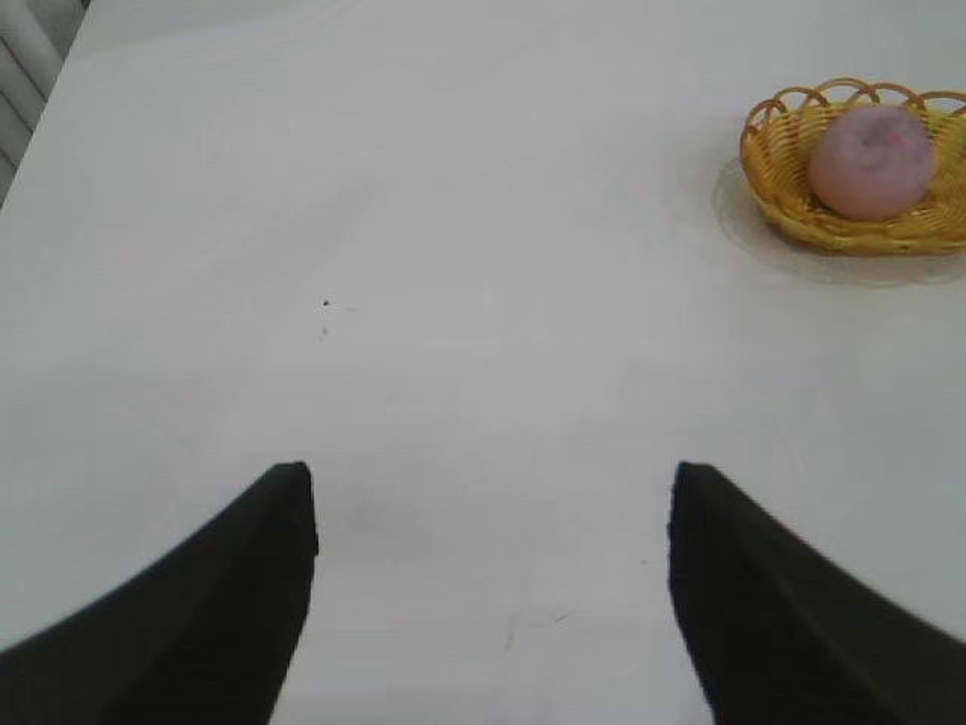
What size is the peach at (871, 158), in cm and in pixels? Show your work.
Physical size ≈ 5.7 cm
Endpoints: (871, 104), (871, 219)
Size in the image = 219 - 104 = 115 px
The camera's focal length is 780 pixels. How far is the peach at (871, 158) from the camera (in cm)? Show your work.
Distance = focal length · physical size / size in the image = 780 · 5.7 / 115 = 38.7 cm
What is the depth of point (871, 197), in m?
0.38
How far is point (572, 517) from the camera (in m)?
0.32
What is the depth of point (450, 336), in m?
0.37
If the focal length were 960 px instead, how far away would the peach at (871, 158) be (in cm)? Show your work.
Distance = focal length · physical size / size in the image = 960 · 5.7 / 115 = 47.6 cm
